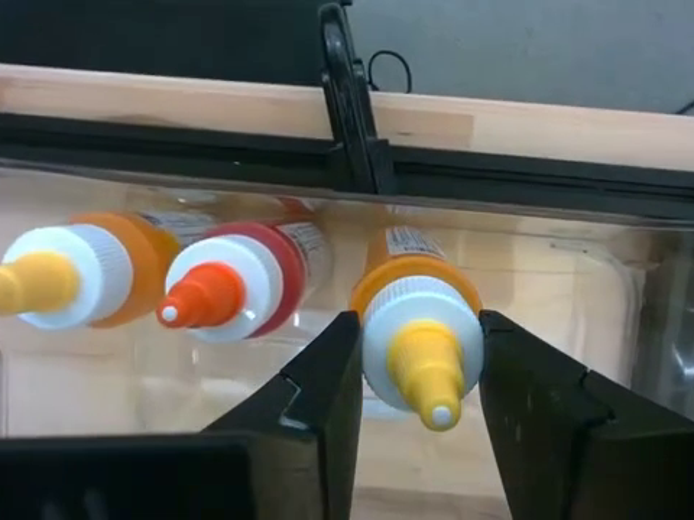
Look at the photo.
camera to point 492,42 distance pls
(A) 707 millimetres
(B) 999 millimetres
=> (B) 999 millimetres
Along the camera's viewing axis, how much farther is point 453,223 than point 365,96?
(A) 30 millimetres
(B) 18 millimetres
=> (A) 30 millimetres
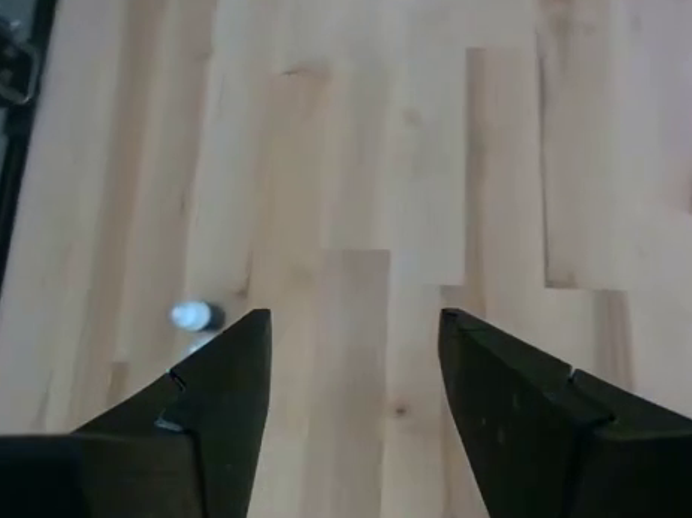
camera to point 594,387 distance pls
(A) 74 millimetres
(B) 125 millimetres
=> (A) 74 millimetres
